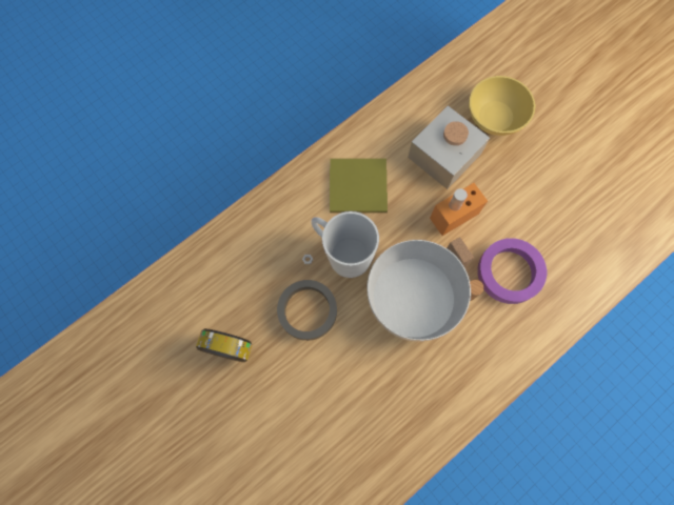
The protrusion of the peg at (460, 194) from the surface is 5 centimetres.
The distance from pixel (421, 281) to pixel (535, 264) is 19 centimetres.
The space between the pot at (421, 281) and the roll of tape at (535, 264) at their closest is 4 centimetres.
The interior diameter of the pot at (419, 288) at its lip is 16 centimetres.
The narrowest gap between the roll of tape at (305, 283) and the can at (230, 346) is 6 centimetres.
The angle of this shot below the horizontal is 73°.
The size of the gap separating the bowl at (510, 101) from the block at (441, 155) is 2 centimetres.
